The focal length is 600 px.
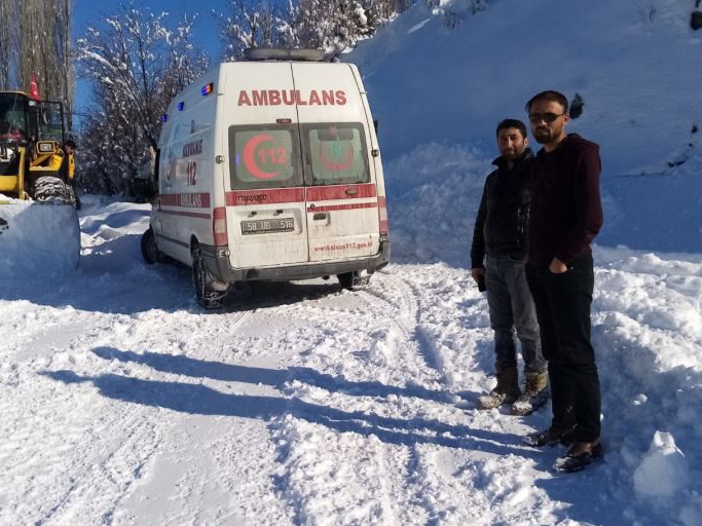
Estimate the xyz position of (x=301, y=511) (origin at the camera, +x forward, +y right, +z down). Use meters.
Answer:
(3.03, -0.25, 1.23)

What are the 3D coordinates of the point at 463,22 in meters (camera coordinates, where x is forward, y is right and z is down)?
(16.75, 3.14, -6.76)

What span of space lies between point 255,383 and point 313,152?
3.13 m

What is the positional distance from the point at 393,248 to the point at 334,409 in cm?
605

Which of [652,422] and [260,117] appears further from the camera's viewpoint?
[260,117]

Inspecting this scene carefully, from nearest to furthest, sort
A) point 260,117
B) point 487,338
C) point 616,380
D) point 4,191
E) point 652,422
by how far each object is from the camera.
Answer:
point 652,422
point 616,380
point 487,338
point 260,117
point 4,191

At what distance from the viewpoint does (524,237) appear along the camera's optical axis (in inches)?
153

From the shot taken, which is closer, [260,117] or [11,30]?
[260,117]

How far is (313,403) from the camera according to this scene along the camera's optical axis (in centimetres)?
434

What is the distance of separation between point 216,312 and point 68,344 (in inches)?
68.4

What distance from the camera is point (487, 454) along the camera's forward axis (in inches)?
138

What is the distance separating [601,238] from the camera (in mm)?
8430

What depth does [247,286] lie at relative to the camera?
882 centimetres

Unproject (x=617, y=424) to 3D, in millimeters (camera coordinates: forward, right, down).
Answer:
(3622, 1574, 956)

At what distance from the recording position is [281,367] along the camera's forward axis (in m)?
5.16

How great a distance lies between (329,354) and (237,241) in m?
2.04

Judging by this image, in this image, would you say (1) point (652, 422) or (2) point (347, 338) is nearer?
(1) point (652, 422)

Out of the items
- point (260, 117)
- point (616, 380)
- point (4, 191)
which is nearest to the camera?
point (616, 380)

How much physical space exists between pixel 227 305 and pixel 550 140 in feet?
17.0

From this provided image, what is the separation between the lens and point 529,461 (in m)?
3.40

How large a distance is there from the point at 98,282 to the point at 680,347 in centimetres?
781

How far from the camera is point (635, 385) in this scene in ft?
12.9

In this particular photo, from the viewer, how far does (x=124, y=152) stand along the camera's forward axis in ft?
88.9
